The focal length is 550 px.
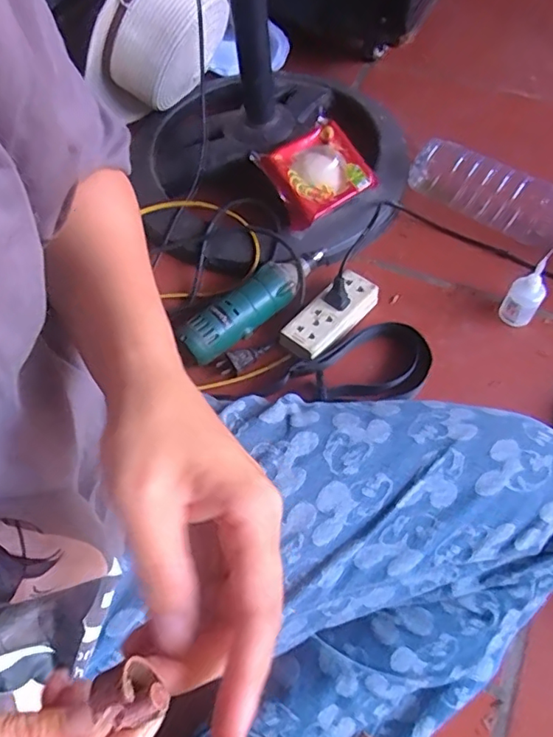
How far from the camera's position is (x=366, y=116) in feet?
2.494

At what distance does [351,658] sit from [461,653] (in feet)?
0.259

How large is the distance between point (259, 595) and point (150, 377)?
0.317 feet

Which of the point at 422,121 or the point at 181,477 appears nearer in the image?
the point at 181,477

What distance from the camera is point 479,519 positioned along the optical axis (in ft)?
1.215

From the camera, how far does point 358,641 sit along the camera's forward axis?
0.401 metres

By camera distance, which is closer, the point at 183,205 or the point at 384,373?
the point at 384,373

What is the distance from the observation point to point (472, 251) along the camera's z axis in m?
0.691

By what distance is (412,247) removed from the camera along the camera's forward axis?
71.8 centimetres

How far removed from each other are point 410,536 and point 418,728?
16.2 centimetres

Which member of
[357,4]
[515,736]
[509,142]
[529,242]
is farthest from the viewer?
[509,142]

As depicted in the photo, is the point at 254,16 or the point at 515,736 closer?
the point at 515,736

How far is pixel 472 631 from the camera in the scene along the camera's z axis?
15.12 inches

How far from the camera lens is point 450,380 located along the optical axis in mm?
611

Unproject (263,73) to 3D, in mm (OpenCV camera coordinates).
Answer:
(-15, -354, 654)

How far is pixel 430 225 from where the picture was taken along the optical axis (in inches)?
27.94

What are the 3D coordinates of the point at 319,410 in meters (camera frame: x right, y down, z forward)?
(0.032, 0.031, 0.410)

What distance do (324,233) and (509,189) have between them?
0.765ft

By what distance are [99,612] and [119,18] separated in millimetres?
681

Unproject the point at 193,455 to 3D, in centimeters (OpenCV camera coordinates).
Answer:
(-3.2, 3.3, 20.9)

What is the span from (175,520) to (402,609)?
0.851 feet

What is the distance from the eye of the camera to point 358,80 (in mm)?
871

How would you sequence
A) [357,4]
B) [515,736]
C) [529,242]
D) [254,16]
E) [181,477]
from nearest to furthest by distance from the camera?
1. [181,477]
2. [515,736]
3. [254,16]
4. [529,242]
5. [357,4]
